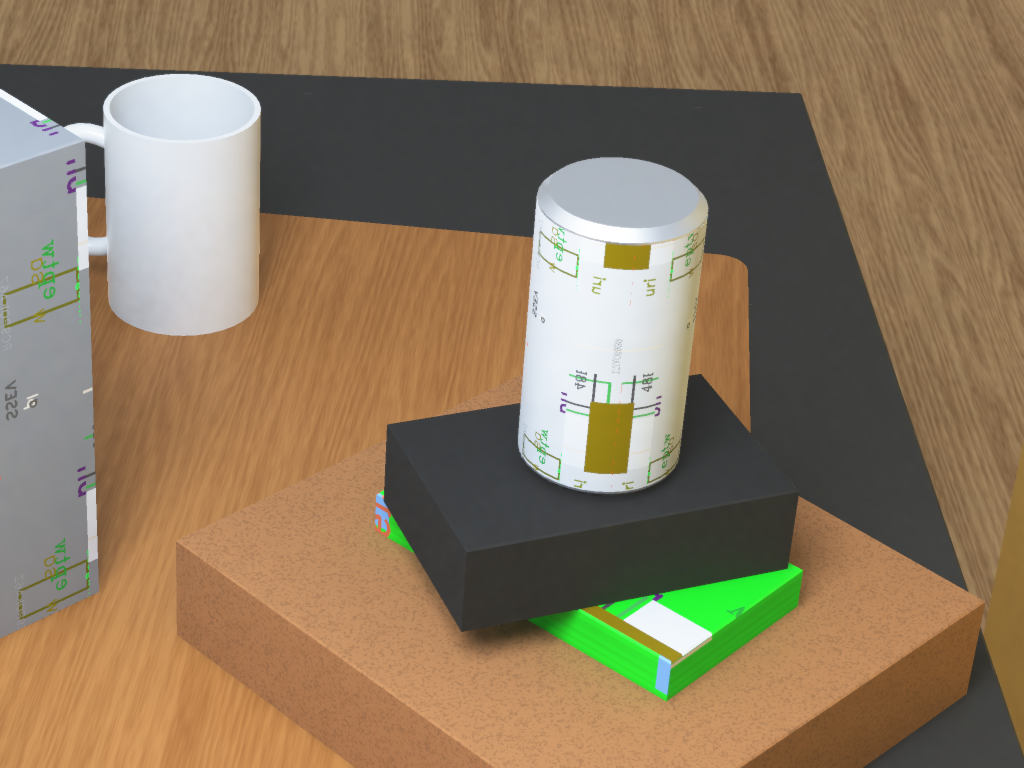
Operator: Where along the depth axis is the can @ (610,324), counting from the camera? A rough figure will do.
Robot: That's 37 inches.
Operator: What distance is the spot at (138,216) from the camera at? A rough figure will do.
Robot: It's 50 inches away.
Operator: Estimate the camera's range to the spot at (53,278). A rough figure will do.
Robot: About 40 inches.
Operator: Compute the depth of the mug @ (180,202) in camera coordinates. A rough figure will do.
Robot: 49 inches, roughly.
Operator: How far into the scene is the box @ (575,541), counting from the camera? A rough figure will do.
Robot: 39 inches or so.
